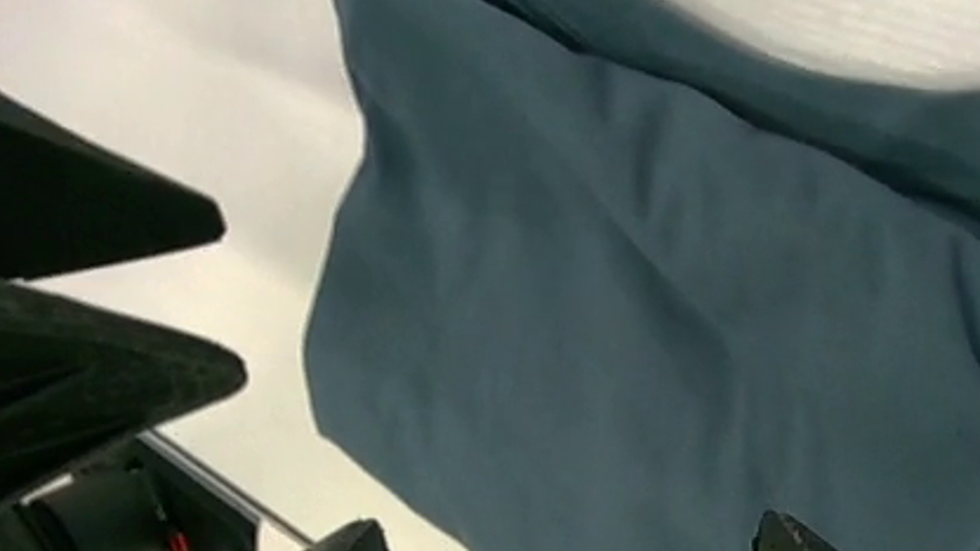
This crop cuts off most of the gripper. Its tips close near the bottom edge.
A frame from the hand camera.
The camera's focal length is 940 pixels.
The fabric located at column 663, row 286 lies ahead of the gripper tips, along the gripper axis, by 0.113 metres.
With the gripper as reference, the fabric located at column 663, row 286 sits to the right.
